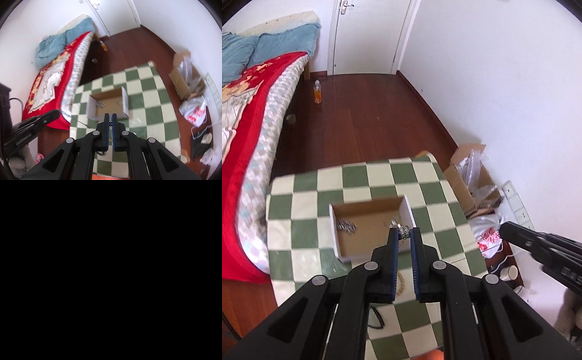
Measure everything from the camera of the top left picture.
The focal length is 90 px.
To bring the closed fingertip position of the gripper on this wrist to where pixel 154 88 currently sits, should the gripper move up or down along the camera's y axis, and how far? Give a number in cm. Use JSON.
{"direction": "up", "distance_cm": 6.2}

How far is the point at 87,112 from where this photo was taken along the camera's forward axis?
0.370 meters

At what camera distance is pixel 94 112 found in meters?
0.419

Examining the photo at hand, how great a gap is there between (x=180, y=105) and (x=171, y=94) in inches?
5.69

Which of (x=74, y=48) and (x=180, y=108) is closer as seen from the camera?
(x=180, y=108)

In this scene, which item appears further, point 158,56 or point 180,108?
point 158,56

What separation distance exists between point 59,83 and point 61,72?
0.165 metres

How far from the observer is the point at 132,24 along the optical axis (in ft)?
5.090

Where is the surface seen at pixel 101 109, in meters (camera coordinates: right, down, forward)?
(-0.044, 0.077, 0.427)

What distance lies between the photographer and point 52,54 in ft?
4.472

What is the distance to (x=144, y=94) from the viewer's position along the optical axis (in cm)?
37.2

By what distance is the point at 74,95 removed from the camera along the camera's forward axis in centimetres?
62.1

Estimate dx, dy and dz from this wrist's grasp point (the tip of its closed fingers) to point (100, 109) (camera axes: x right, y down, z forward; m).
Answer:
(-0.053, 0.044, 0.300)

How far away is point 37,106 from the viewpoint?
0.738m

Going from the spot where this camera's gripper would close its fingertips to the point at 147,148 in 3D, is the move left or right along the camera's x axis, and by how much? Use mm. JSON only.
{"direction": "right", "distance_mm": 31}

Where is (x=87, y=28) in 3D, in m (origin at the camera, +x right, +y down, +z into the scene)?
(-0.484, -1.348, 1.347)

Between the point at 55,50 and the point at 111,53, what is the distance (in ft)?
3.757

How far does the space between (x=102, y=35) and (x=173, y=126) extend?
2301 mm

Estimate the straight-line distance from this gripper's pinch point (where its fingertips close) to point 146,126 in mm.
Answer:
244

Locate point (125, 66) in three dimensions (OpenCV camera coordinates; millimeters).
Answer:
(199, -373, 1104)

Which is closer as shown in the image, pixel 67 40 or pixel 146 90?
pixel 146 90

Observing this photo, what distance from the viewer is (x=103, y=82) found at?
1.670 feet

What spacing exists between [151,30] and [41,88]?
2200 millimetres

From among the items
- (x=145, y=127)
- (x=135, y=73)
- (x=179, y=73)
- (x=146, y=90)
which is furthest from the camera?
(x=179, y=73)

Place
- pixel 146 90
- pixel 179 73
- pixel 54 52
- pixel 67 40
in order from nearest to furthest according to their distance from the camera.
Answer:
pixel 146 90 → pixel 179 73 → pixel 54 52 → pixel 67 40

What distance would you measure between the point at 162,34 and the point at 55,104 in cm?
159.3

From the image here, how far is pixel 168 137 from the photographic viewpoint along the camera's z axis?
0.791 feet
